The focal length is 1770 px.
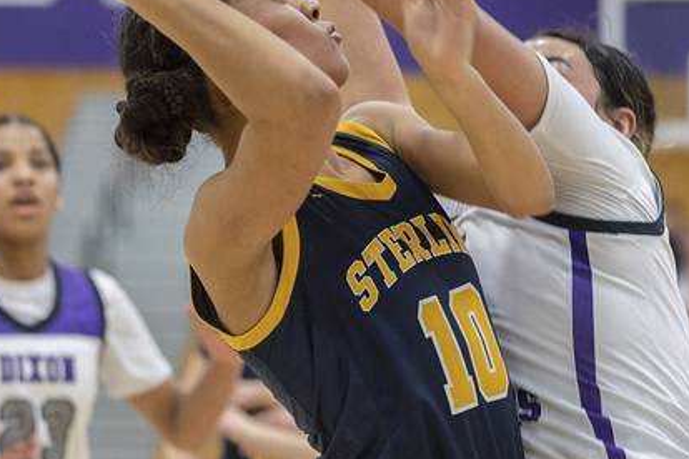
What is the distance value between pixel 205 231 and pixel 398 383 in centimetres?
36

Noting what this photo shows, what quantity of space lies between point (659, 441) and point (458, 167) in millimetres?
537

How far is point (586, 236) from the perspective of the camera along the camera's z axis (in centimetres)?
281

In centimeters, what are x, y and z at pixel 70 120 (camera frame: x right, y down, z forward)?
(-258, -103, 1691)

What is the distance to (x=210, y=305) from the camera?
2.72 metres

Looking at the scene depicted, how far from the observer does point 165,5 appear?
2416 millimetres

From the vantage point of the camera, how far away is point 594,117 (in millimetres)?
2782

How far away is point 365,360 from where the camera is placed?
265 cm

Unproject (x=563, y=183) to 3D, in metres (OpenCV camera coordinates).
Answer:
(0.34, -0.07, 2.78)

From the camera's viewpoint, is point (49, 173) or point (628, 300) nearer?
point (628, 300)

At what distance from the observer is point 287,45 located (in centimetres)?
250

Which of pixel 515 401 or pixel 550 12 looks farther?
pixel 550 12

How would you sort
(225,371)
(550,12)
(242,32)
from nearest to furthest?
(242,32), (225,371), (550,12)

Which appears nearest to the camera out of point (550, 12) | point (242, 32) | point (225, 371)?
point (242, 32)

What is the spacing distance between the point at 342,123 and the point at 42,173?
1.54 metres

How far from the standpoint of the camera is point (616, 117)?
309 centimetres

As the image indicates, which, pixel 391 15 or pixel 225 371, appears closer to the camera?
pixel 391 15

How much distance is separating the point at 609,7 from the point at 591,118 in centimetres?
1002

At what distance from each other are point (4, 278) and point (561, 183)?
194cm

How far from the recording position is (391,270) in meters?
2.69

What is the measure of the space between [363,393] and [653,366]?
50 centimetres

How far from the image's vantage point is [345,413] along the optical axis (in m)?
2.65

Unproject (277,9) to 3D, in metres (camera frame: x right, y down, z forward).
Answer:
(-0.10, -0.33, 2.64)
